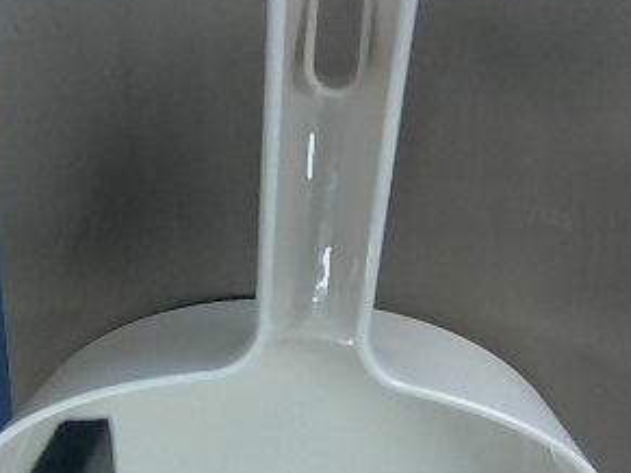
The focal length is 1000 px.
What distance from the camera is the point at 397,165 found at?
309 millimetres

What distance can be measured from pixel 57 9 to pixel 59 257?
77 mm

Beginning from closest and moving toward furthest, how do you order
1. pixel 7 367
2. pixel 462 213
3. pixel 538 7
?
pixel 538 7
pixel 462 213
pixel 7 367

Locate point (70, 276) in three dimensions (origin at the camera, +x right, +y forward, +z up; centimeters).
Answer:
(-7.8, 32.2, -1.3)

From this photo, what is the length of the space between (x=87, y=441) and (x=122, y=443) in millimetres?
210

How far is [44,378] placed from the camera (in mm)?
334

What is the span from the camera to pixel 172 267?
1.052 ft

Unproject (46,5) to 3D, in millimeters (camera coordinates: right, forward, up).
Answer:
(-79, 295, 68)

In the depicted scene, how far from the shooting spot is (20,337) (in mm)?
329

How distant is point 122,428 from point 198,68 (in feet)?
0.405

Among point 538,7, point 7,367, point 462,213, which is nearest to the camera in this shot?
point 538,7

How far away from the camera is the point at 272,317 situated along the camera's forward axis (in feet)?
1.026

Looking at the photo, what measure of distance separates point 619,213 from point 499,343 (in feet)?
0.186

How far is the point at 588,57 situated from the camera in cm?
29.6

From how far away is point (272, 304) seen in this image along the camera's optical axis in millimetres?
313

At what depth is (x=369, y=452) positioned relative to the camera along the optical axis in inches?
13.34

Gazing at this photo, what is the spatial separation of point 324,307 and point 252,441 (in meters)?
0.055

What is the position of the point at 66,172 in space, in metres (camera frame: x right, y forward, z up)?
(-0.077, 0.311, 0.020)

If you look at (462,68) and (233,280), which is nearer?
(462,68)

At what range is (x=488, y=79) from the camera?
0.299 metres

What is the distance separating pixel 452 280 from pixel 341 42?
0.084 metres

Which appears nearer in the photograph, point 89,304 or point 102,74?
point 102,74

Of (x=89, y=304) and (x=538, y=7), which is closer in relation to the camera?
(x=538, y=7)
